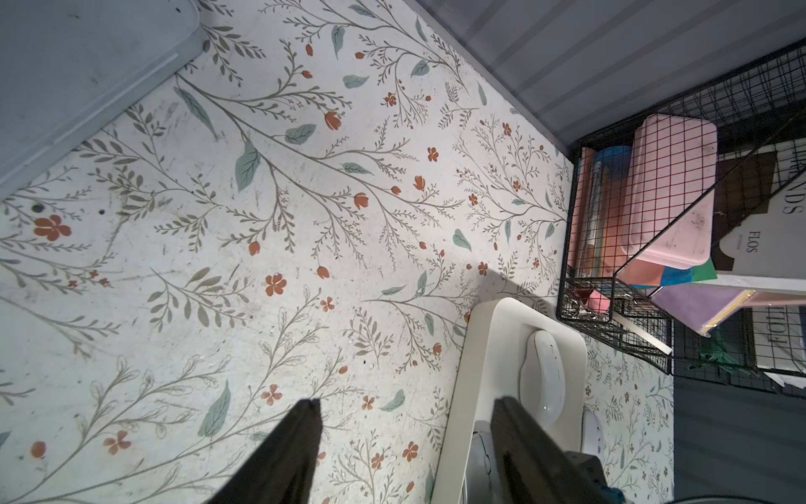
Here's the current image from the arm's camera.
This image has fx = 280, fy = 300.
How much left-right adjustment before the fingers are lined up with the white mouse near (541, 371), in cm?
17.1 centimeters right
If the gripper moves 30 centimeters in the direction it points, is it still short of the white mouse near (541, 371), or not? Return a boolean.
false
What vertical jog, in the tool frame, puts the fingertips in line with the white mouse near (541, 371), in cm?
19.3 centimeters down
